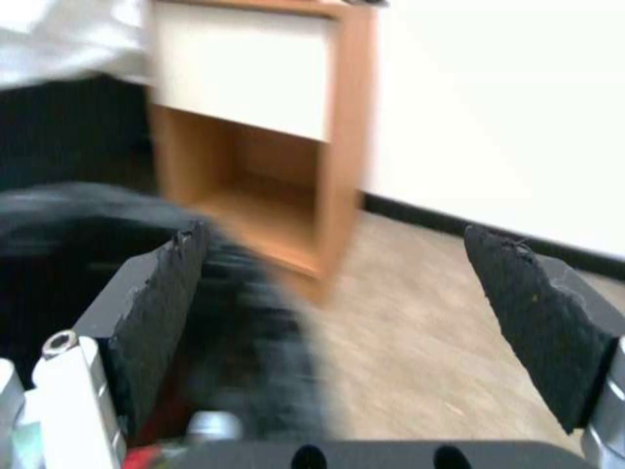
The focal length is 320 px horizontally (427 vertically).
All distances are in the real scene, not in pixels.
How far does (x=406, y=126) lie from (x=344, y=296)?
1.333 ft

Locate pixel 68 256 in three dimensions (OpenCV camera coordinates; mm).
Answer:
(-141, 8, 181)

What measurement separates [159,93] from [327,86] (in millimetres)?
342

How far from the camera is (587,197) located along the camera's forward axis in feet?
2.58

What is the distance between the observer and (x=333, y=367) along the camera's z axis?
1.900ft

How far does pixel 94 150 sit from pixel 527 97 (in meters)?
1.00

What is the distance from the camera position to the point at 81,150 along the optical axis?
0.66m

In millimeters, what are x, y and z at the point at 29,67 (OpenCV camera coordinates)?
(-442, -199, 494)

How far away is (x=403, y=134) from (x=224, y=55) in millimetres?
524

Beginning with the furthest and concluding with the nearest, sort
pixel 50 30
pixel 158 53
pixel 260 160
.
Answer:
1. pixel 260 160
2. pixel 158 53
3. pixel 50 30

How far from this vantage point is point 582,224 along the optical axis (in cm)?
80.9

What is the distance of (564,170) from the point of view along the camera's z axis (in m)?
0.78

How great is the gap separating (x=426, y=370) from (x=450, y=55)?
574mm

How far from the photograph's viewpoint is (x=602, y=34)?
679 millimetres

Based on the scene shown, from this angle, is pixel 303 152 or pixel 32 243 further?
pixel 303 152

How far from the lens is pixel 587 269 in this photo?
83.5 cm

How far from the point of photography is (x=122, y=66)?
64.4 centimetres

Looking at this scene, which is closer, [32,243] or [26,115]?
[32,243]

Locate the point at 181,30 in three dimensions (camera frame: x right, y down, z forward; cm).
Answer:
(-23.0, -27.2, 55.3)

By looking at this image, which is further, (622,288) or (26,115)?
(622,288)

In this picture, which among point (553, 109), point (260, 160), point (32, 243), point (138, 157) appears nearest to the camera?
point (32, 243)

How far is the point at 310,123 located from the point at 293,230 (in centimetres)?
25.5

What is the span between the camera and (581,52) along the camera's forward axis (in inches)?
27.51
